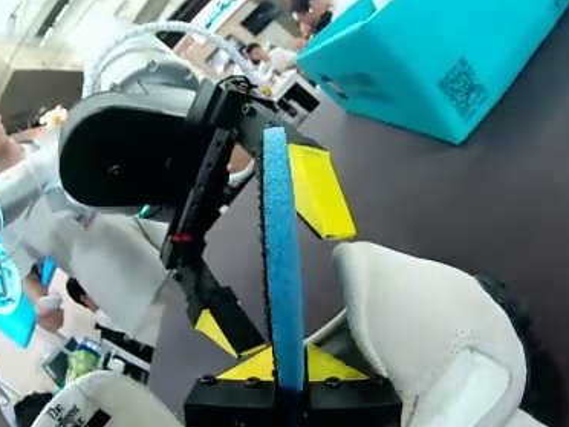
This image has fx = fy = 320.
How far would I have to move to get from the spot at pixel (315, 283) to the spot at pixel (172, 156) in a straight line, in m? approx. 0.196 metres
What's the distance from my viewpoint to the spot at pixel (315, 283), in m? approx. 0.317 metres
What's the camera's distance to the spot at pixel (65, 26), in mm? approx. 4371 millimetres
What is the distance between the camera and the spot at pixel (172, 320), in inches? approx. 26.1 inches
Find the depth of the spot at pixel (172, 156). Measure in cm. approx. 18.5 centimetres
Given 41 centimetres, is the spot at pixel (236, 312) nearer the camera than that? yes
